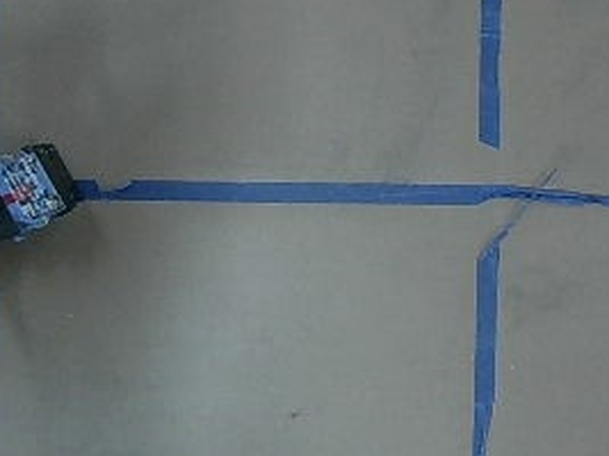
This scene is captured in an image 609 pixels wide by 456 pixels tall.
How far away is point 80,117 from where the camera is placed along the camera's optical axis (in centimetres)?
52.0

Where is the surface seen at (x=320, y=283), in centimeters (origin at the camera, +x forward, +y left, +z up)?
(51.8, -0.8, -2.7)

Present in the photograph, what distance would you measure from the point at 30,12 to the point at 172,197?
111mm

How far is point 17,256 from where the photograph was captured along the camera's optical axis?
534 mm

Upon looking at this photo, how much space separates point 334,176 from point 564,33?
130 millimetres

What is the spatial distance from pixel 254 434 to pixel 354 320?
7.4 cm

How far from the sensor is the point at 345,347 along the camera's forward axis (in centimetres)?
52.1

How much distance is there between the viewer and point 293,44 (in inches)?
19.82

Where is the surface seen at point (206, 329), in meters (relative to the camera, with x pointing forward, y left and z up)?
(0.528, 0.047, -0.048)

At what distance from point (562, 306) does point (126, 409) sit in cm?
21.7

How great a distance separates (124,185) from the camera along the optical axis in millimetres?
523

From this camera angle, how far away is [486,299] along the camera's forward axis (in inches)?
20.07

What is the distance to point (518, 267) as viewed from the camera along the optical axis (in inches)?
19.91

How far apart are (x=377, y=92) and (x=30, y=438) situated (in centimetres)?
23.9

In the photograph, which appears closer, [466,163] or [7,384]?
[466,163]

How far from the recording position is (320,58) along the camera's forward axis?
50.3cm

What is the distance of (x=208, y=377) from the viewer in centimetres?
53.1

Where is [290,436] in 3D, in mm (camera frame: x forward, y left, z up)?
(531, 6, -100)

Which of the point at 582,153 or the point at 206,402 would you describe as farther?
the point at 206,402

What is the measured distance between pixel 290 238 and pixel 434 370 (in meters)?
0.094
